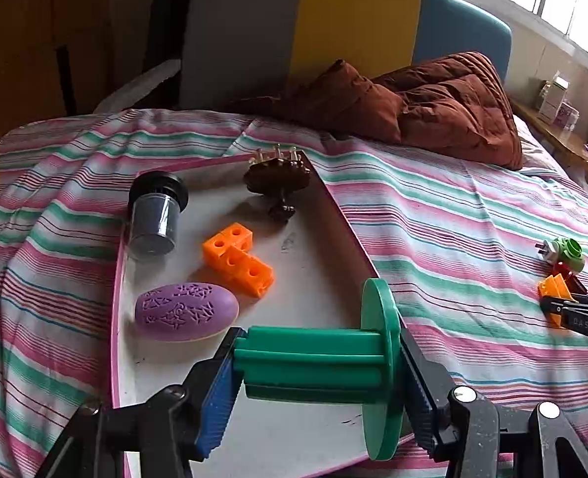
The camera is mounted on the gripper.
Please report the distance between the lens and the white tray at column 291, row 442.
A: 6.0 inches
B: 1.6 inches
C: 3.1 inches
A
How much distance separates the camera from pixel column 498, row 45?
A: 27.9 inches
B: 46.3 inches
A
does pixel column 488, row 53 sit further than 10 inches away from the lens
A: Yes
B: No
A
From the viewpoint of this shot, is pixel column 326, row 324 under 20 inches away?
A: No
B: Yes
B
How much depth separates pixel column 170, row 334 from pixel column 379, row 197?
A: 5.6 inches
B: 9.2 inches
A
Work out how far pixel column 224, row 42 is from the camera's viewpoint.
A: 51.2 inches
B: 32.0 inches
B
